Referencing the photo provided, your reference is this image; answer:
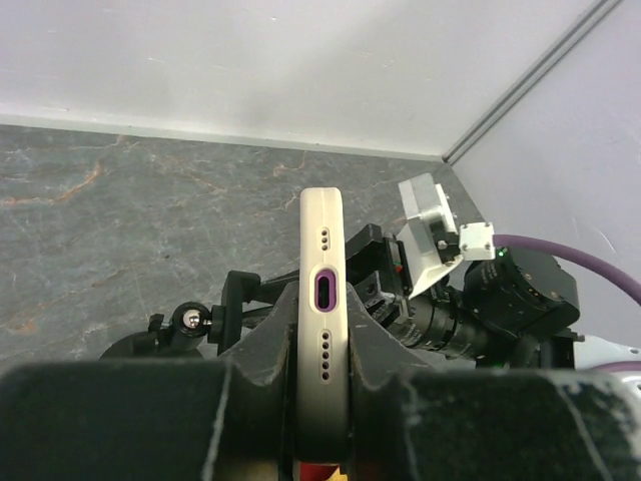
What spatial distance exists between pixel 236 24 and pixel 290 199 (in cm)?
25.6

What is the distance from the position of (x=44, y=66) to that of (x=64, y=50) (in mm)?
33

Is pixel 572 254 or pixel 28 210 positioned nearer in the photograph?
pixel 572 254

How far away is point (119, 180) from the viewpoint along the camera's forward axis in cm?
50.2

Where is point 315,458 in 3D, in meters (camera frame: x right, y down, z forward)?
(-0.002, 0.047, 0.085)

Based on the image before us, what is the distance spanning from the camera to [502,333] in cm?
30.0

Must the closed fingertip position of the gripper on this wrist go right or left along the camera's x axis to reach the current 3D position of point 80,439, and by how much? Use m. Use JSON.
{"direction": "left", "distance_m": 0.017}

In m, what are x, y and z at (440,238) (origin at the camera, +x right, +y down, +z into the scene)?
(0.072, -0.002, 0.248)

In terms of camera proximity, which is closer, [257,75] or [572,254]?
[572,254]

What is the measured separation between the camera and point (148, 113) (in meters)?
0.568

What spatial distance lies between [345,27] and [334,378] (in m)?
0.596

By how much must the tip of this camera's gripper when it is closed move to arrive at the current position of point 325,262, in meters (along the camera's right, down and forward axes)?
(0.001, -0.013, -0.050)

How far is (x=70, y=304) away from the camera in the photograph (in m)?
0.397

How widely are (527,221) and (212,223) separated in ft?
2.234

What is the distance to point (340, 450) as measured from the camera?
3.34 inches

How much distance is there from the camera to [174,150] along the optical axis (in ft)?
1.876

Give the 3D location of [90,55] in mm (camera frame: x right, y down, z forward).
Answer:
(-286, -226, 471)

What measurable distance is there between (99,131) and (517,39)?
73.5 cm

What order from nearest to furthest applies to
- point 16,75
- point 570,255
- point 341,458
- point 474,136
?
1. point 341,458
2. point 570,255
3. point 16,75
4. point 474,136

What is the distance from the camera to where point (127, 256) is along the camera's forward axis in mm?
453

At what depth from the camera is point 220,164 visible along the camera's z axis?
0.601m

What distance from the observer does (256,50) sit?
1.807 feet

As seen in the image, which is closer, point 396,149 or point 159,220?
point 159,220

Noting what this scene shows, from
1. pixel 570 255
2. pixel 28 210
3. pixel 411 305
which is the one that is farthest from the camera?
pixel 28 210

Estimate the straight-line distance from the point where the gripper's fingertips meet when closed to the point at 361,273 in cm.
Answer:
16.1

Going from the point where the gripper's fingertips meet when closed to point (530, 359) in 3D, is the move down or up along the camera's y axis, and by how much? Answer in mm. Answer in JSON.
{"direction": "down", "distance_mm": 71}

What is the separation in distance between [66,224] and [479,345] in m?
0.446
